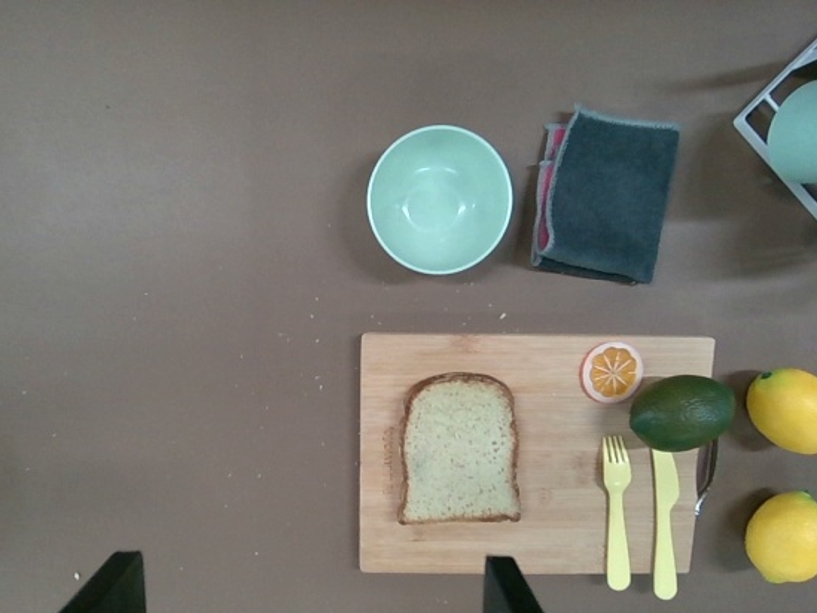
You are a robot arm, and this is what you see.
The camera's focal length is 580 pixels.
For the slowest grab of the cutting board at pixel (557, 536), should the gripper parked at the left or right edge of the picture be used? left
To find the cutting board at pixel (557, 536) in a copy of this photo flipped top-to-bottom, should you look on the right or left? right
